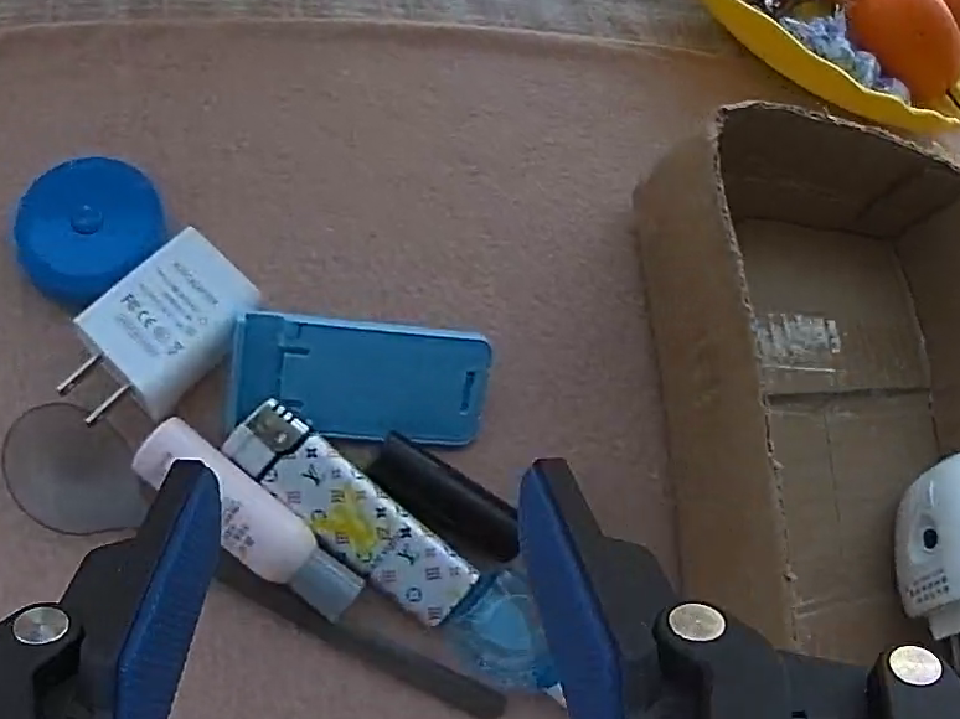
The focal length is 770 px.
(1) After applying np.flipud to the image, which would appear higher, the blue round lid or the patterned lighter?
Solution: the patterned lighter
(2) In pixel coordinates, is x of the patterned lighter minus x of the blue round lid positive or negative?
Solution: positive
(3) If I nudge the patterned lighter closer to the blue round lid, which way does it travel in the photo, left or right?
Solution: left
